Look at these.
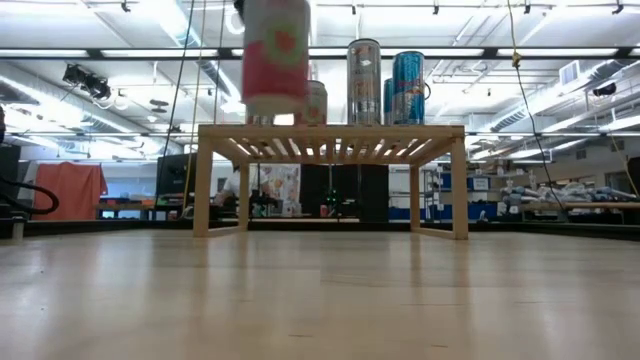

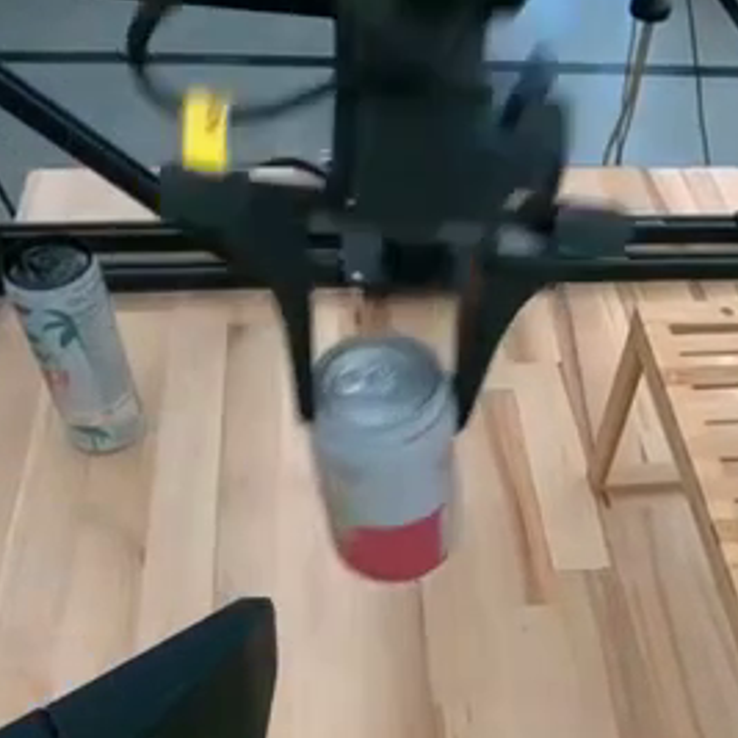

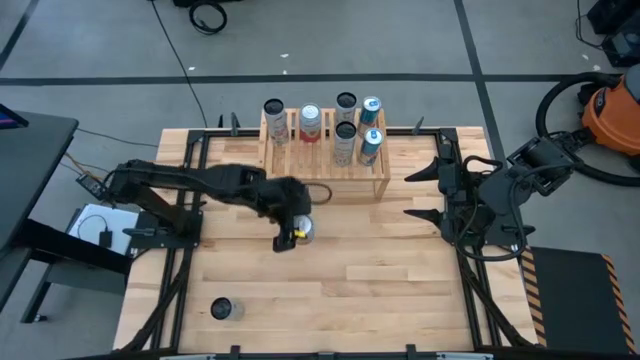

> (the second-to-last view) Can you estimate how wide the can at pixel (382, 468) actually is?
about 6.1 centimeters
